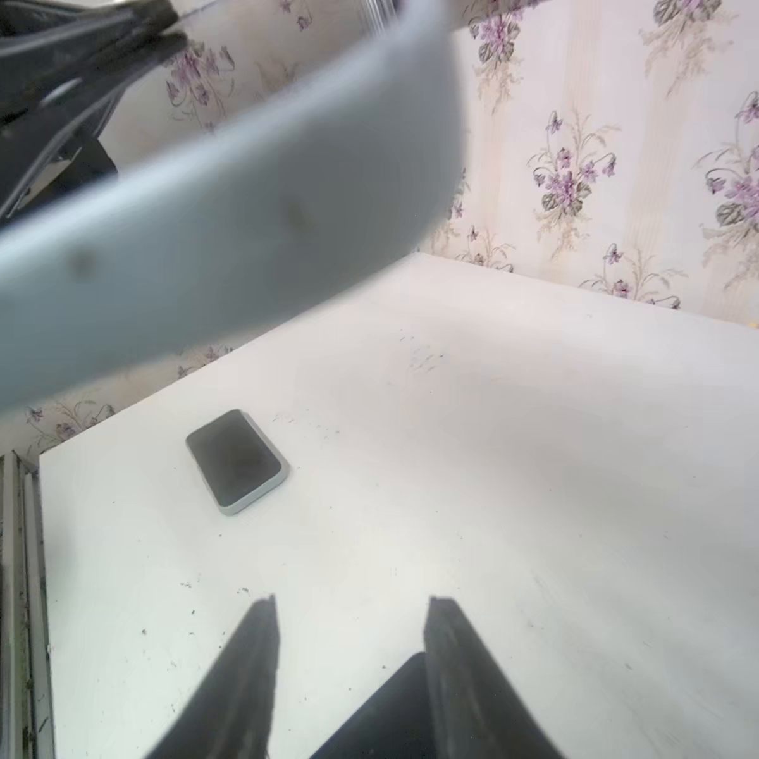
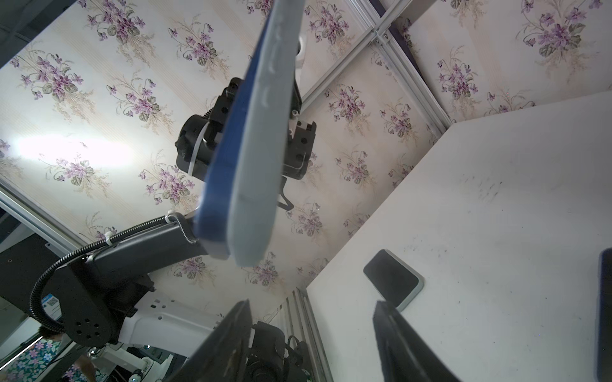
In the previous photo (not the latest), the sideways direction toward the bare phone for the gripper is left.
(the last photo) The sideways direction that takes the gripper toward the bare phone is right.
